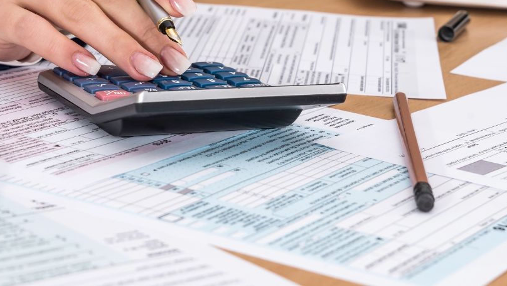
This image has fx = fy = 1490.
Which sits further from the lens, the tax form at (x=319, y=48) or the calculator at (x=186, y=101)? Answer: The tax form.
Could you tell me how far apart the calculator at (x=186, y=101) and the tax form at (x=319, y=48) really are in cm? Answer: 24.5 cm.
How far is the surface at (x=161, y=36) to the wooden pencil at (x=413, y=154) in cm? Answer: 16.5 cm.
